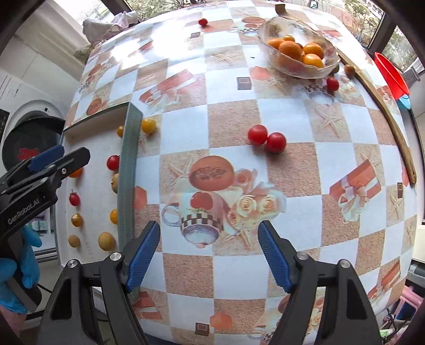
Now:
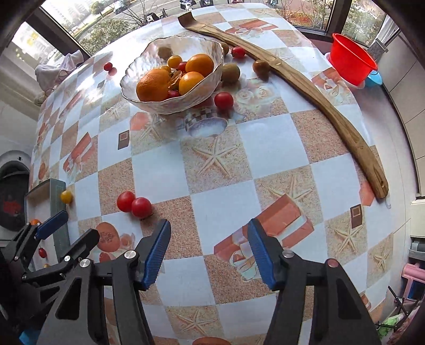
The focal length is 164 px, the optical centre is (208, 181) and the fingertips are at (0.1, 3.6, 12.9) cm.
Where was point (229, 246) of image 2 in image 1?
[339, 189]
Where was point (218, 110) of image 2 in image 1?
[327, 89]
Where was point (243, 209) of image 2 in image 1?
[347, 161]
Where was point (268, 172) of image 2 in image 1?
[359, 141]
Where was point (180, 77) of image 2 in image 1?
[304, 55]
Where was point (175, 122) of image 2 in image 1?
[297, 85]
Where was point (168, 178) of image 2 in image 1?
[296, 125]
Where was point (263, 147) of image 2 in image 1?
[355, 124]
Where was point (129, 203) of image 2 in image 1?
[264, 136]
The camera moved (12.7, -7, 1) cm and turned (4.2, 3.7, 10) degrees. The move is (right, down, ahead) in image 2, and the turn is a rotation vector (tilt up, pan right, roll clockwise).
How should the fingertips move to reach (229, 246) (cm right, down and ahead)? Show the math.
Match in image 1: (339, 189)
Lens distortion: too large to triangulate
Depth by eye ≈ 15.1 cm
Right of the camera ≈ 2.0 cm
Down from the camera ≈ 6.5 cm
Offset = (right, down, depth) - fingertips = (2.0, 6.5, 15.1) - (0.1, 3.6, 12.9) = (1.9, 2.9, 2.2) cm
Between the fingers? no
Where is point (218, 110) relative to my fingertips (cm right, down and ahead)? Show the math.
Match in image 1: (327, 89)
Lens distortion: too large to triangulate
Depth by eye ≈ 17.5 cm
Right of the camera ≈ 1.2 cm
Down from the camera ≈ -8.1 cm
Offset = (right, down, depth) - fingertips = (1.2, -8.1, 17.5) - (0.1, 3.6, 12.9) = (1.1, -11.7, 4.6) cm
Between the fingers? no
